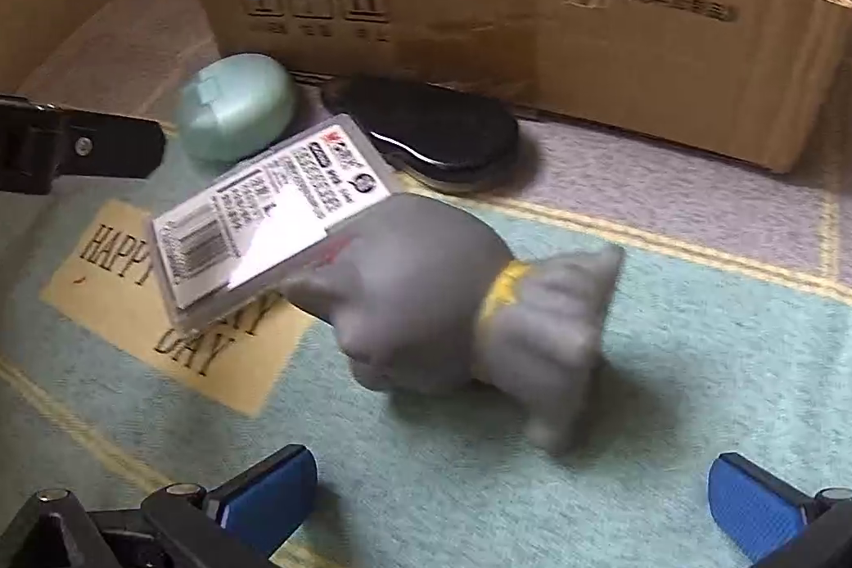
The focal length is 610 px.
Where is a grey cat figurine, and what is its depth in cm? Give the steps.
Location: (428, 304)
Endpoints: (317, 265), (600, 354)
Size in the image = √((600 − 317)² + (354 − 265)²) = 297 px
Physical size ≈ 6.7 cm
Depth = focal length × physical size ÷ size in the image = 610 × 6.7 ÷ 297 = 13.8 cm
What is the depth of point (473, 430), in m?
0.161
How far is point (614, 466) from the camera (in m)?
0.156
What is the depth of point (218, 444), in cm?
15.8
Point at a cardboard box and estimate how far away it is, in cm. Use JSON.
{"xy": [533, 5], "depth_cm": 18.1}
